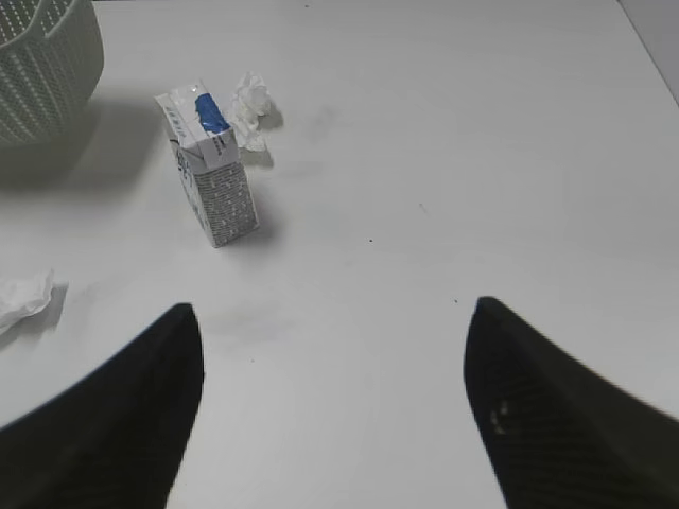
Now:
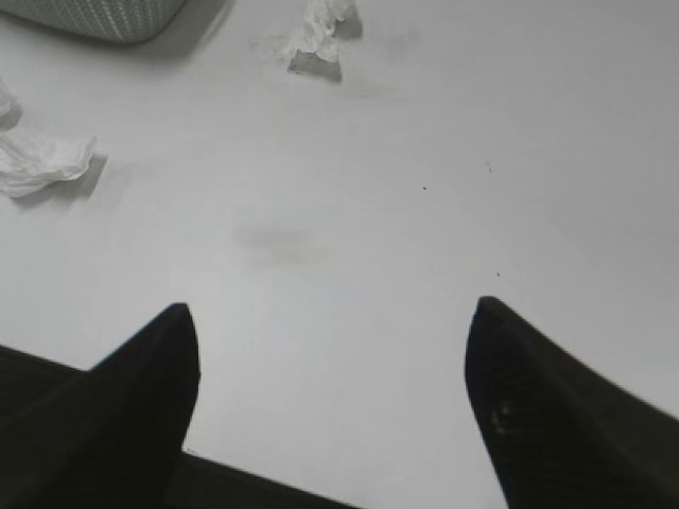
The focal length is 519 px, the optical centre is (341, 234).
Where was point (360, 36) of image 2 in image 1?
[281, 124]
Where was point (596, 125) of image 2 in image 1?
[505, 150]
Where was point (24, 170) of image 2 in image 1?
out of view
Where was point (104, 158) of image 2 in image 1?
[65, 286]
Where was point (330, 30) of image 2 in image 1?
[254, 125]
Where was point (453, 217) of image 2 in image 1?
[401, 259]
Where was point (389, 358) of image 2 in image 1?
[374, 404]
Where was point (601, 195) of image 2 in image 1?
[525, 208]
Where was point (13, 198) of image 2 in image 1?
out of view
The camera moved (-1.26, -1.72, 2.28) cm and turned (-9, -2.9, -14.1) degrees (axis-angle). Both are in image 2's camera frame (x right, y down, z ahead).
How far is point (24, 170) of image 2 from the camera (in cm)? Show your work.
In image 1: out of view, so can't triangulate
Estimated depth ~ 35.3 cm
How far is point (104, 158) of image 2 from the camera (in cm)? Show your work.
In image 1: (65, 286)
Lens distortion: small
With the camera's turn undone = (65, 286) rotated by (9, 2.9, 14.1) degrees = (102, 140)
Shift in y = 140 - 158 = -18 px
Pixels from centre = 140 - 234 = -94 px
Depth = (focal length * move down - pixels from centre * move ahead) / shift = (519 * (-1.72) - (-94) * 2.28) / (-18) = (-892.68 - (-214.32)) / (-18) = -678.36 / (-18) = 37.7 cm
